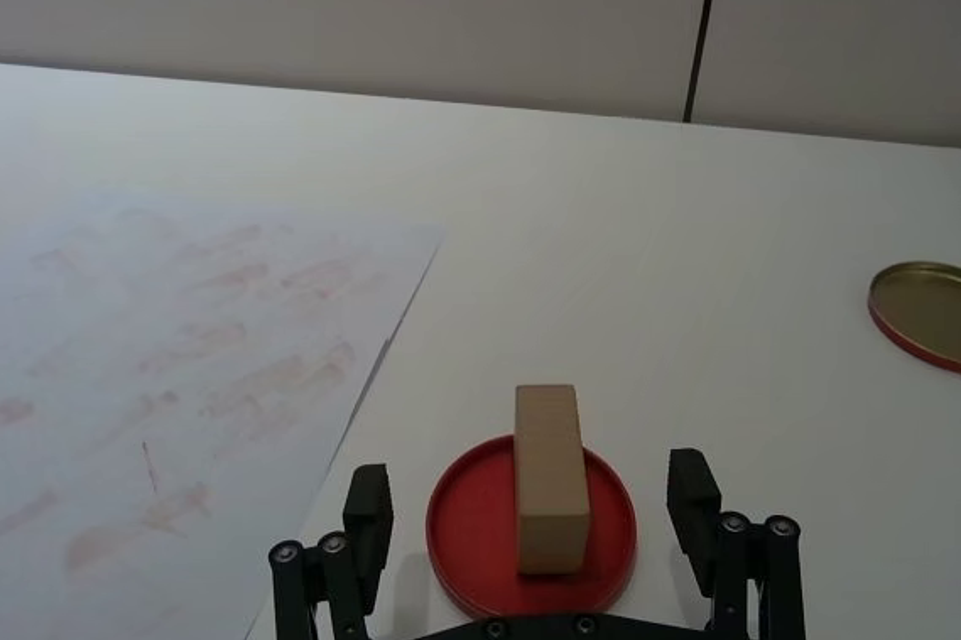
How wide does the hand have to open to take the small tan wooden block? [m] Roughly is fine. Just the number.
0.02
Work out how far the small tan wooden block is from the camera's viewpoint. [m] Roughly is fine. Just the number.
0.18
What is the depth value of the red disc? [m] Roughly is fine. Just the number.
0.21
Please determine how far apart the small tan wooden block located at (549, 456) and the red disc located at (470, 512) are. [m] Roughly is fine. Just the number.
0.04
